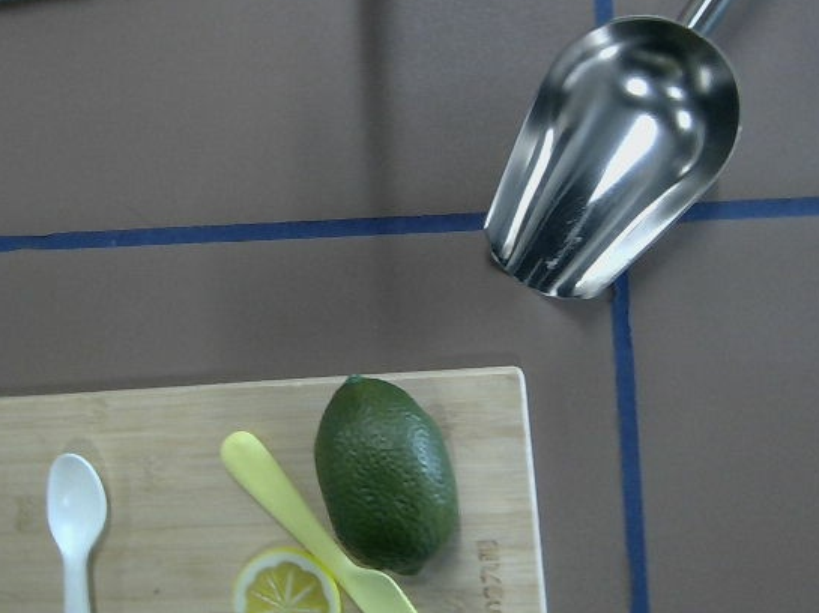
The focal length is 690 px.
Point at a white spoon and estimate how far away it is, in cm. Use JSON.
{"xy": [74, 487], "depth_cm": 37.9}
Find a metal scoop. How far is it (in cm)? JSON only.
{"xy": [628, 132], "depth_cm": 35.6}
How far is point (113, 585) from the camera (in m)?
0.381
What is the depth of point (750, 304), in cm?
36.8
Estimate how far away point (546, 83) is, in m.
0.353
